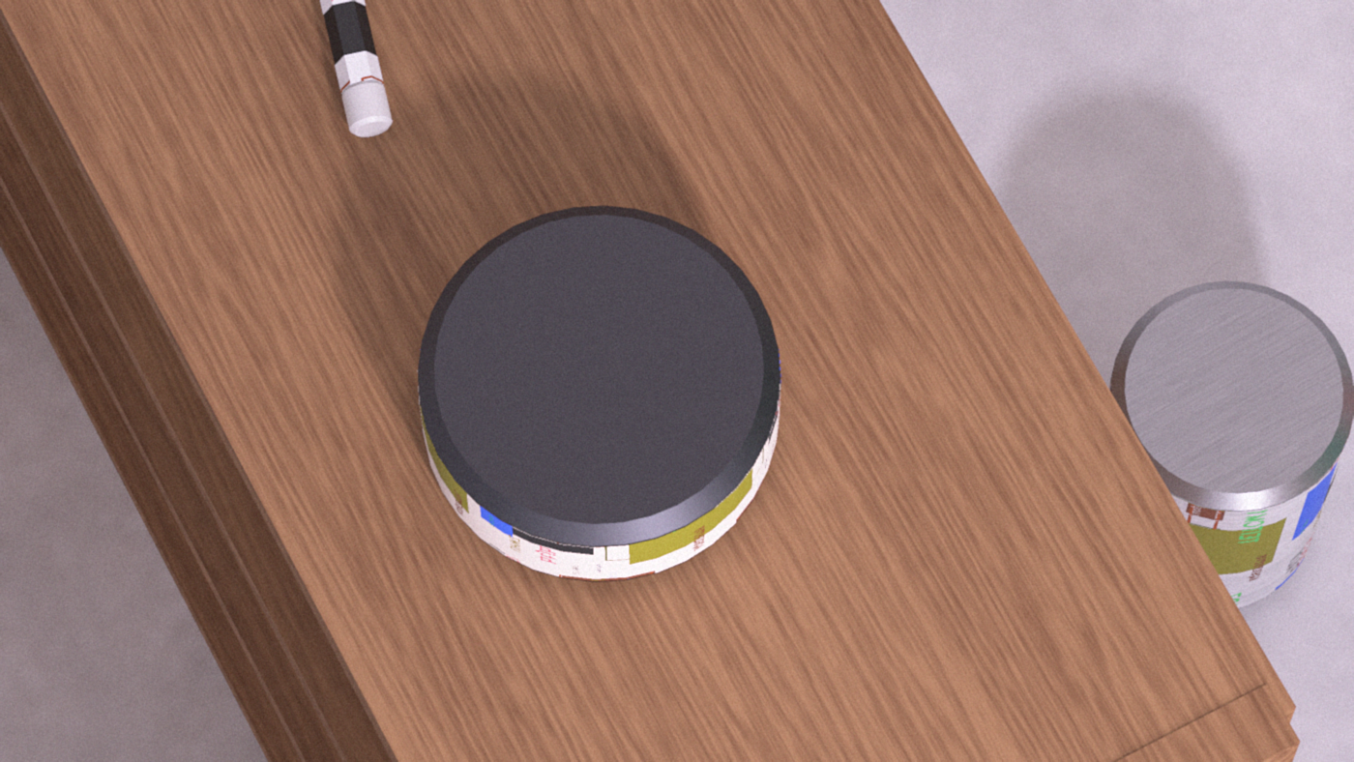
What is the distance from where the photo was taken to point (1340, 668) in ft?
5.61

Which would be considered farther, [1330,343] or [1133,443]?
[1330,343]

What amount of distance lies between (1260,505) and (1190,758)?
1.197ft

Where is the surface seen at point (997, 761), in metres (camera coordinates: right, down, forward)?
(0.075, 0.089, 1.260)

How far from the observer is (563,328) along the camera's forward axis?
1.26m

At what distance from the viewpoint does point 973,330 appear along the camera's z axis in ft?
4.25

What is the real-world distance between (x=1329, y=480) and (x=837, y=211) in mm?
375

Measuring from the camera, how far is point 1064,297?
175.4 centimetres

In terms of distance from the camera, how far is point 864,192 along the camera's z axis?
1.31 metres

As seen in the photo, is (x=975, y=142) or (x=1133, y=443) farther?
(x=975, y=142)

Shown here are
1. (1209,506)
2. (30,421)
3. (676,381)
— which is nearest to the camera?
(676,381)

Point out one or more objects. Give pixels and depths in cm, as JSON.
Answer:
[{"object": "can", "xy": [1240, 422], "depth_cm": 162.2}]

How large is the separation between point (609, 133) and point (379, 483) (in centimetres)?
10.5

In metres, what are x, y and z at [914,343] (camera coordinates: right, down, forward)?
(0.057, -0.009, 1.295)

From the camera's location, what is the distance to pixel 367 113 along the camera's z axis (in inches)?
51.36

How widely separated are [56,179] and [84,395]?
276 mm

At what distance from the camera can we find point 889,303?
51.14 inches

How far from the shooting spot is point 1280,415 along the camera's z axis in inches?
63.89
